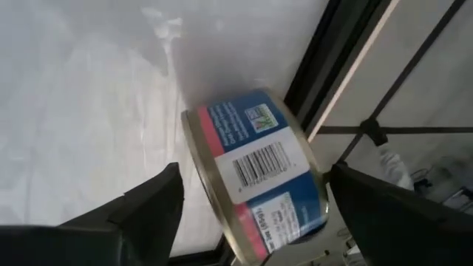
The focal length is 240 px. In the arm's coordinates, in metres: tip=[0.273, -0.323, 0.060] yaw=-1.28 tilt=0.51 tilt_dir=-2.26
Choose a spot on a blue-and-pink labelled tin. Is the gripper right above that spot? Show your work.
Blue-and-pink labelled tin: at (251, 174)
Spot straight below the gripper: (262, 174)
Gap right in the image ~ -0.007 m
Gap up in the image ~ 0.011 m
Image right, in the arm's axes = (cos(yaw), sin(yaw)) = (cos(-1.28), sin(-1.28)) = (0.287, -0.958)
Image up, in the arm's axes = (-sin(yaw), cos(yaw)) = (0.958, 0.287)
Move = gap right * image right + gap up * image up = -0.007 * (0.287, -0.958) + 0.011 * (0.958, 0.287) = (0.009, 0.010) m
Target = tip + move = (0.273, -0.323) + (0.009, 0.010) = (0.282, -0.313) m
Length of the move = sqrt(0.009**2 + 0.010**2) = 0.013 m
Lined up (within 0.02 m)? 0.013 < 0.02, so yes
